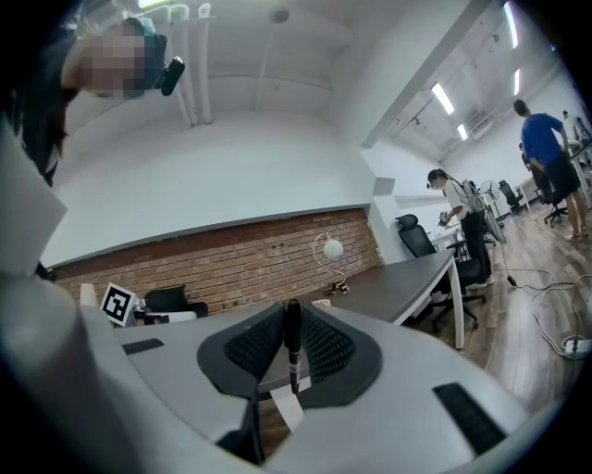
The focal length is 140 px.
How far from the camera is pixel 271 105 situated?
63.11 inches

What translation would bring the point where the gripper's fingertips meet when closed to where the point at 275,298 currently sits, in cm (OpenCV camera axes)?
(-15.4, 44.4, 91.3)

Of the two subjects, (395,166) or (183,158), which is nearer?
(183,158)

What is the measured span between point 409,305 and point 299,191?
1.15 m

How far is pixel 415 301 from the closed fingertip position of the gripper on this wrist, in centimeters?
55.5

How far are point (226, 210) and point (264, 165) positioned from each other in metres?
0.60

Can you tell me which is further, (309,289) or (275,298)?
(309,289)

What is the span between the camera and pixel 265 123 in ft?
5.00

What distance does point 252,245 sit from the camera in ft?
3.66

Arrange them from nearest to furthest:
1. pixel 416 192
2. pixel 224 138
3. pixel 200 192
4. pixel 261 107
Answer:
pixel 200 192, pixel 224 138, pixel 261 107, pixel 416 192

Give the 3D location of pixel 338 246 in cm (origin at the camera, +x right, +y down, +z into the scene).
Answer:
(28.3, 8.3, 91.6)

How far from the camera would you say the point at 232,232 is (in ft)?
3.64

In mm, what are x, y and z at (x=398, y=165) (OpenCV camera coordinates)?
(1918, -1298, 2124)

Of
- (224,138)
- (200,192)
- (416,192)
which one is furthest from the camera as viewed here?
(416,192)

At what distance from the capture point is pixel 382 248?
142.9 cm

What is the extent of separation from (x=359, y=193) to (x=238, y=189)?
126.7cm

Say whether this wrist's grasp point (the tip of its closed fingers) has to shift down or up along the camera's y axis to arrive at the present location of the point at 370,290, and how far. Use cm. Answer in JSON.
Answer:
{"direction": "down", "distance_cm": 23.7}

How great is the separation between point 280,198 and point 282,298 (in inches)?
32.46

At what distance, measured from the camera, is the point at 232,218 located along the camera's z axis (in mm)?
1010

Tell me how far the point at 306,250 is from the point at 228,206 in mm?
746

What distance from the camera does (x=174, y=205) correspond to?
91.1 centimetres

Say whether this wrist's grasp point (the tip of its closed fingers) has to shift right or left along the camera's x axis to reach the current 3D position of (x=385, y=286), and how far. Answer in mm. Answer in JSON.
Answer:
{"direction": "right", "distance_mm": 457}

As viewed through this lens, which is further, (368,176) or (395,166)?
(395,166)

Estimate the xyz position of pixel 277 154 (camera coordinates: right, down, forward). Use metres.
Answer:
(-0.202, -0.854, 1.362)

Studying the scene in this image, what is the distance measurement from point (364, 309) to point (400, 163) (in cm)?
299.6

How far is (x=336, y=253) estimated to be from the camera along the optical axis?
0.91 meters

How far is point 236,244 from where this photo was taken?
1.08m
